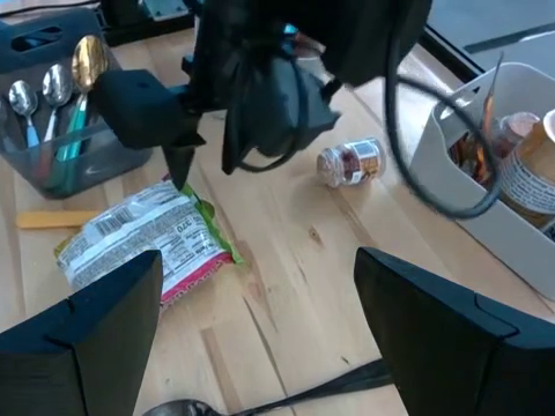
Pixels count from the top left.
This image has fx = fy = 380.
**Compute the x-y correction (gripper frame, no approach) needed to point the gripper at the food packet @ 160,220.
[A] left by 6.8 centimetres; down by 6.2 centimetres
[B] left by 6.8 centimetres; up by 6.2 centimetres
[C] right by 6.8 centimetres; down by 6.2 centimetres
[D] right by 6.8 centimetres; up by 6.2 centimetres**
[A]

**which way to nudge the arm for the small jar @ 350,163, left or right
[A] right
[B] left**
[A]

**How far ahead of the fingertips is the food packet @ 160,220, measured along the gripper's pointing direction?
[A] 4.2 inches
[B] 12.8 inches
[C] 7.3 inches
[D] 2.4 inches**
[C]

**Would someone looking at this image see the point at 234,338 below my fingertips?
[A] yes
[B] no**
[A]

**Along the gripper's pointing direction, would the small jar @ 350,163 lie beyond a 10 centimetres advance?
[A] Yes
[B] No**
[A]

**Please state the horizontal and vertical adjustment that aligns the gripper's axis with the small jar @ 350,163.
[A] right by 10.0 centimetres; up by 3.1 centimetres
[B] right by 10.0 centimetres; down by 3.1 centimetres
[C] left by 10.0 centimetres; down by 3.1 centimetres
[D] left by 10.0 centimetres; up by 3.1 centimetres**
[B]

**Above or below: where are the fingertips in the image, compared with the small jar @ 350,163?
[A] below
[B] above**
[A]

